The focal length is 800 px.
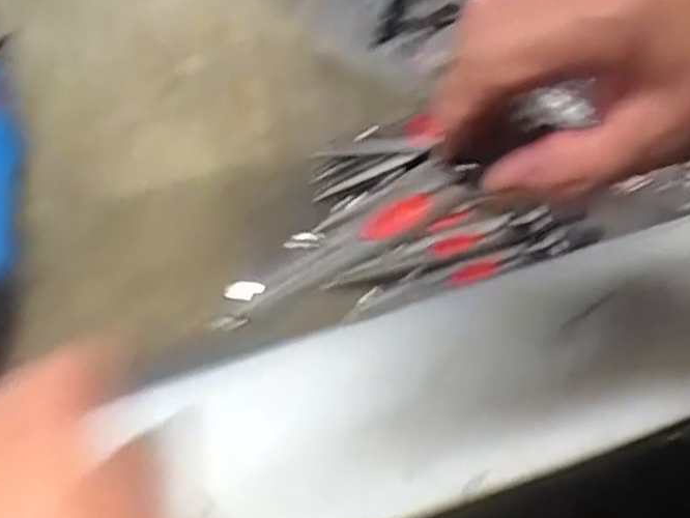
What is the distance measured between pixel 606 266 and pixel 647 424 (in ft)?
0.247

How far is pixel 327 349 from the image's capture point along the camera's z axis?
356mm

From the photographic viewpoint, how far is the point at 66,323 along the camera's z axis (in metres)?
0.393

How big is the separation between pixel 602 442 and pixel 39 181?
32.2 cm

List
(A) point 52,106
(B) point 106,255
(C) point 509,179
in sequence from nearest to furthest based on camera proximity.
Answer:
(C) point 509,179 → (B) point 106,255 → (A) point 52,106

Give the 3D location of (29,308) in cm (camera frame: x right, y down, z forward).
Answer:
(-15.8, 2.5, 39.4)

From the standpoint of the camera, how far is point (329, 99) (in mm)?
474

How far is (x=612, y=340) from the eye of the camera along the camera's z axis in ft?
1.211

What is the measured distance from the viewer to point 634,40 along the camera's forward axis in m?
0.219

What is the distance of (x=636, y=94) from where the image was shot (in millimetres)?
229

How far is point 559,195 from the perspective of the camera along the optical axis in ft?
0.811

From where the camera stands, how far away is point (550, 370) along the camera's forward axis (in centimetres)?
36.2

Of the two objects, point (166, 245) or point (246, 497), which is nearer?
point (246, 497)

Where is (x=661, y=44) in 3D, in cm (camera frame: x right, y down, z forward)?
(8.5, -5.8, 22.1)

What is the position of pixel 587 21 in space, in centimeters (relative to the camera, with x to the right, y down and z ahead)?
(6.5, -6.4, 21.8)

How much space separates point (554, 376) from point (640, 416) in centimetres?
3.9

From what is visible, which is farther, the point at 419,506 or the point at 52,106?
the point at 52,106

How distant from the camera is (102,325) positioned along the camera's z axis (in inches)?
15.67

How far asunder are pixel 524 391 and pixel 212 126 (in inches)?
9.25

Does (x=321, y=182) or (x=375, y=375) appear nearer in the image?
(x=375, y=375)

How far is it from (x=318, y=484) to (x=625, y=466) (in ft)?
0.423

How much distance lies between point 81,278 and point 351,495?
7.05 inches

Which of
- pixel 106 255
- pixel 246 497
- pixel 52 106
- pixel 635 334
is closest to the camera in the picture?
pixel 246 497
